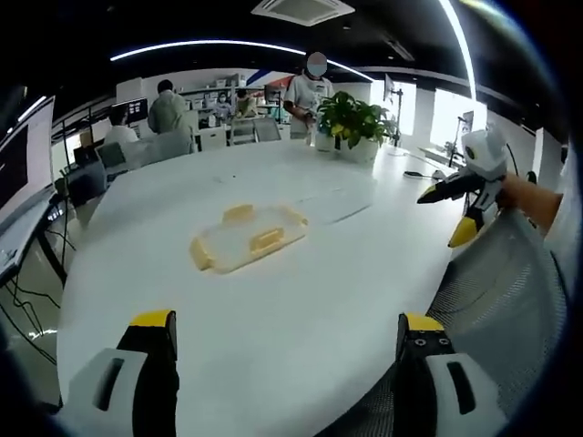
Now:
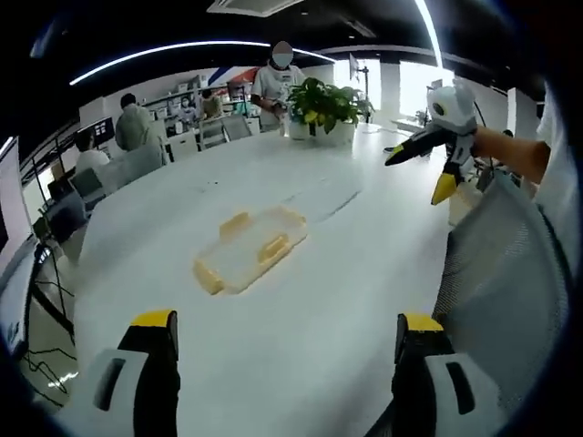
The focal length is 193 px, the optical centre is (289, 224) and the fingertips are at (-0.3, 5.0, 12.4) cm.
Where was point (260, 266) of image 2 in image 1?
[252, 254]
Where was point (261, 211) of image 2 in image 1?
[267, 207]
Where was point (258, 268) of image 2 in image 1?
[249, 255]
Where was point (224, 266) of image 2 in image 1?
[218, 247]
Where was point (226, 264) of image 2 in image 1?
[220, 246]
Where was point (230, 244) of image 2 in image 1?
[228, 229]
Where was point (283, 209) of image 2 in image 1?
[288, 209]
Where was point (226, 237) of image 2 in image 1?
[227, 223]
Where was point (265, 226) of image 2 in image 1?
[266, 220]
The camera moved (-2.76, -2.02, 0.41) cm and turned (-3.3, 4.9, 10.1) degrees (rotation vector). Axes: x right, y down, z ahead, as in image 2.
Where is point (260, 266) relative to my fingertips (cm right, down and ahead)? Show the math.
Match in image 1: (252, 254)
Lens distortion: small
Without the rotation = (252, 254) rotated by (3.3, -4.9, -10.1) degrees = (240, 251)
Disparity in x = 240 - 260 = -20 px
Pixels from centre = 240 - 289 = -49 px
Depth = (focal length · move right - pixels from centre · move ahead) / disparity = (193 · (-2.76) - (-49) · 0.41) / (-20) = (-532.68 - (-20.09)) / (-20) = -512.59 / (-20) = 25.6 cm
Right of the camera = (x - centre x) · depth / focal length = (260 - 289) · 25.6 / 193 = -3.8 cm
Down from the camera = (y - centre y) · depth / focal length = (266 - 224) · 25.6 / 193 = 5.6 cm
Offset = (right, down, depth) - fingertips = (-3.8, 5.6, 25.6) - (-0.3, 5.0, 12.4) = (-3.5, 0.6, 13.2) cm
Is that point where the fingertips would close? no
